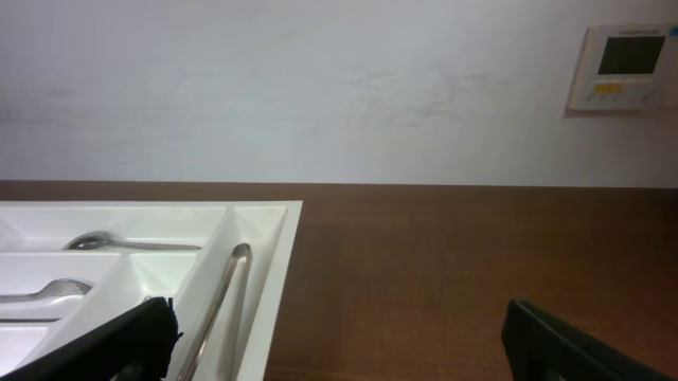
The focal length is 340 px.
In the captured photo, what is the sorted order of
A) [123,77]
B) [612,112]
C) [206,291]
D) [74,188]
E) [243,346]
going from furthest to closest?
[74,188]
[123,77]
[612,112]
[206,291]
[243,346]

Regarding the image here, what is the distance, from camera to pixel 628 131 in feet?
1.84

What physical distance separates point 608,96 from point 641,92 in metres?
0.04

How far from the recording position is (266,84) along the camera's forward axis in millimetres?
584

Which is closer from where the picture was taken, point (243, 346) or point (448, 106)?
point (243, 346)

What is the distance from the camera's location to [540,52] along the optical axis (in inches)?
20.62

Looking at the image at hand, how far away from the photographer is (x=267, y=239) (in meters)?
0.46

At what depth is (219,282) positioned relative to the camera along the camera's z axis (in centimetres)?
38.1

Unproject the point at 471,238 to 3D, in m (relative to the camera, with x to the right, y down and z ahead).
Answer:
(0.186, 0.068, 0.468)

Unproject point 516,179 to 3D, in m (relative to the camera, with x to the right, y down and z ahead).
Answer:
(0.323, -0.018, 0.613)

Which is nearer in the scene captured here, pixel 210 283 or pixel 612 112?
pixel 210 283

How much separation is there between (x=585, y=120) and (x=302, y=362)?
1.889ft

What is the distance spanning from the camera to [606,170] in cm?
59.1

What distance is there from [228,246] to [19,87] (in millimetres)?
538

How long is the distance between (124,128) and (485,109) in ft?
2.11

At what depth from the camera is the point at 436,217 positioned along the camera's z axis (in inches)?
20.48

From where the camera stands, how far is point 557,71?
0.53 metres
